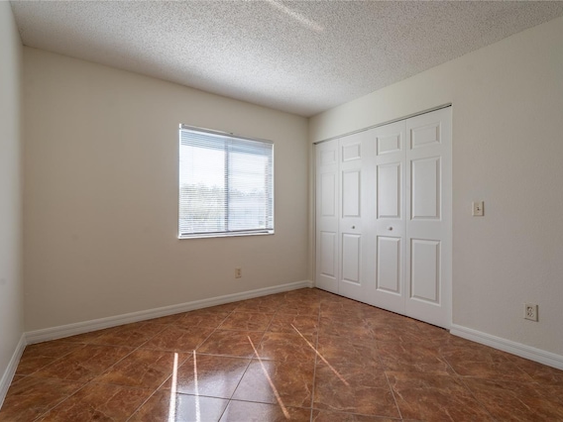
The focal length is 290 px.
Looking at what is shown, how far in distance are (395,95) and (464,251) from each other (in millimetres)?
1754

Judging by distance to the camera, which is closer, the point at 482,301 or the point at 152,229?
the point at 482,301

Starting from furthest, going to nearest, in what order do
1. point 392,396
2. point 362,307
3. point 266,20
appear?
point 362,307
point 266,20
point 392,396

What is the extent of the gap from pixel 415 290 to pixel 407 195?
0.99 meters

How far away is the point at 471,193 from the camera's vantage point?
250 centimetres

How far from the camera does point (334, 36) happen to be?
232 cm

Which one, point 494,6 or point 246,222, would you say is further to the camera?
point 246,222

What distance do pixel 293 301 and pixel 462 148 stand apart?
8.08 feet

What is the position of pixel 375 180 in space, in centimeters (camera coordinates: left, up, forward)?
(-111, 36, 340)

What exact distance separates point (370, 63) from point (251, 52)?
43.9 inches

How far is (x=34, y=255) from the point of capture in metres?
2.50

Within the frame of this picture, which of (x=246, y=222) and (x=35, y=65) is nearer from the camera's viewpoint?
(x=35, y=65)

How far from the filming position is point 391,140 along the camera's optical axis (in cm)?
323

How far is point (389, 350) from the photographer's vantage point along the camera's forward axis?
2.31 metres

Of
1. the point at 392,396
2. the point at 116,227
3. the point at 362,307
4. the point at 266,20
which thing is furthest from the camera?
the point at 362,307

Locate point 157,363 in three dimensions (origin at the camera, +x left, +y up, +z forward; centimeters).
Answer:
(90, -110, 213)

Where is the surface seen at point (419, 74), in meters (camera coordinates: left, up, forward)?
(-1.40, 1.37, 2.90)

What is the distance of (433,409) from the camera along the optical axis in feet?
5.22

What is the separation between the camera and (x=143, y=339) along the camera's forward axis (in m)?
2.54

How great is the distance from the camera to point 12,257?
2085 mm

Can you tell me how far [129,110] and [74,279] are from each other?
1683mm

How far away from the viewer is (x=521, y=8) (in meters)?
1.96

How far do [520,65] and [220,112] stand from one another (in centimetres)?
292
